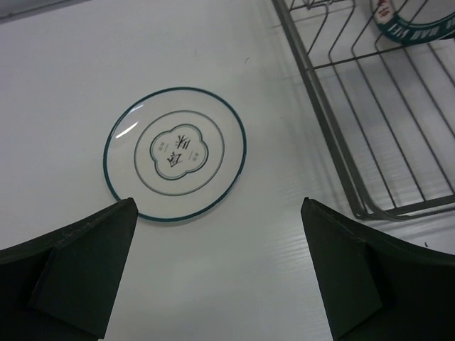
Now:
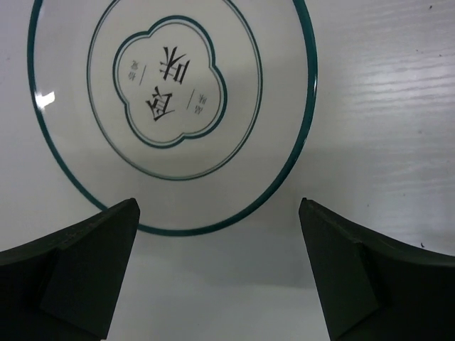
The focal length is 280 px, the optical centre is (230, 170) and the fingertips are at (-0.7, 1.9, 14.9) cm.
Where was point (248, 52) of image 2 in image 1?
[217, 135]
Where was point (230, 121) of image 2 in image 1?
[210, 162]
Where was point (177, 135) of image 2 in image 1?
[183, 172]
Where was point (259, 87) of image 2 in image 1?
[222, 148]
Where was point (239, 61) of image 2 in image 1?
[213, 138]
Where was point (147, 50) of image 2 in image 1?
[169, 137]
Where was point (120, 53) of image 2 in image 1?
[155, 139]
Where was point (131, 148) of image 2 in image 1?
[156, 182]
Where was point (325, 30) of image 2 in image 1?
[249, 127]
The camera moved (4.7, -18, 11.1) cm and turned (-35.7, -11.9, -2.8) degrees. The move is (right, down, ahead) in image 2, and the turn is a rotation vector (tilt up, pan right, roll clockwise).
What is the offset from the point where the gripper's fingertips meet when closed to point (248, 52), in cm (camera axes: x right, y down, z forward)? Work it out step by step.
Same point in image 1: (217, 135)
Lens distortion: small
Corrected for the turn = (217, 135) rotated by (35.7, 11.9, 2.8) degrees = (292, -92)
Disparity in y = -92 - 52 = -144 px
Pixels from centre = -92 - 170 = -262 px
Depth = (focal length × move down - pixels from centre × move ahead) / disparity = (280 × (-18) - (-262) × 11.1) / (-144) = (-5040 - (-2908.2)) / (-144) = -2131.8 / (-144) = 14.8 cm
Right of the camera = (x - centre x) × depth / focal length = (248 - 230) × 14.8 / 280 = 1.0 cm
Down from the camera = (y - centre y) × depth / focal length = (52 - 170) × 14.8 / 280 = -6.2 cm
From the fingertips = (right, down, depth) - fingertips = (1.0, -6.2, 14.8) - (-0.7, 1.9, 14.9) = (1.7, -8.1, -0.1) cm
Would the fingertips close on that exact spot? no
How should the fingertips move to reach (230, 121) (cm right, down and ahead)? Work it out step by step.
Same point in image 1: (210, 162)
Lens distortion: small
Corrected for the turn = (210, 162) rotated by (35.7, 11.9, 2.8) degrees = (279, -45)
Disparity in y = -45 - 121 = -166 px
Pixels from centre = -45 - 170 = -215 px
Depth = (focal length × move down - pixels from centre × move ahead) / disparity = (280 × (-18) - (-215) × 11.1) / (-166) = (-5040 - (-2386.5)) / (-166) = -2653.5 / (-166) = 16.0 cm
Right of the camera = (x - centre x) × depth / focal length = (230 - 230) × 16.0 / 280 = 0.0 cm
Down from the camera = (y - centre y) × depth / focal length = (121 - 170) × 16.0 / 280 = -2.8 cm
From the fingertips = (right, down, depth) - fingertips = (0.0, -2.8, 16.0) - (-0.7, 1.9, 14.9) = (0.7, -4.7, 1.1) cm
Would the fingertips close on that exact spot? no
